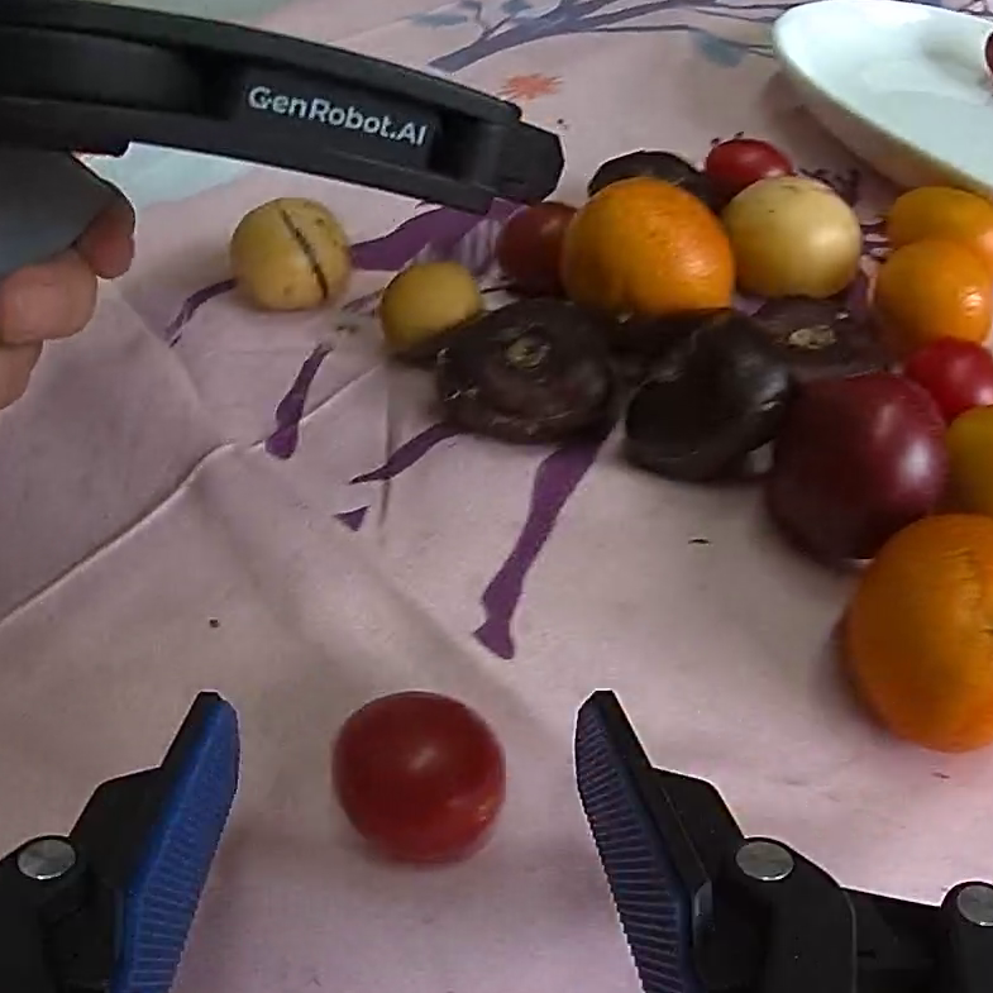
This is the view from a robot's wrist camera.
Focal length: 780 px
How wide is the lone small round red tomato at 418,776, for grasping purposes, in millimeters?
29 mm.
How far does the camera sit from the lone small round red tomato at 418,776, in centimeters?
12.1 cm.
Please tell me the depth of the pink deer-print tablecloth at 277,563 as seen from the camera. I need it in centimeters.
18.1 cm.
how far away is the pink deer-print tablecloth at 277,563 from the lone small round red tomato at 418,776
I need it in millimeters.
75 mm.
